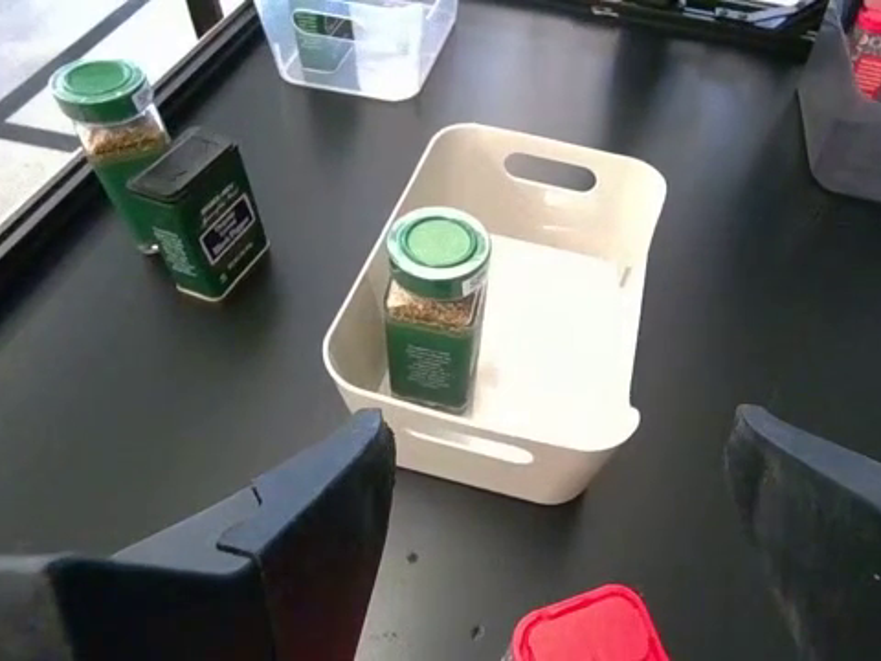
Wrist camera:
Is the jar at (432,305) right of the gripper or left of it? I'm going with left.
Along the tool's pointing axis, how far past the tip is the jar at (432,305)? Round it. About 6 in, forward only.
